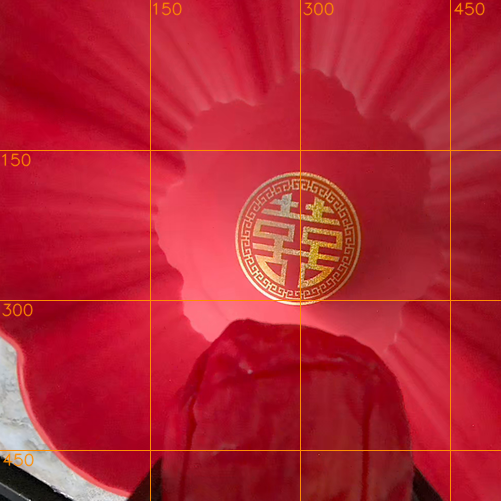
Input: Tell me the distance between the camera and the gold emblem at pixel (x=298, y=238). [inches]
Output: approximately 6.7 inches
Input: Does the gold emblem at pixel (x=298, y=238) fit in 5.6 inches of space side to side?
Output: yes
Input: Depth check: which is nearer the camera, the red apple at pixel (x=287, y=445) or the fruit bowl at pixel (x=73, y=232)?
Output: the red apple
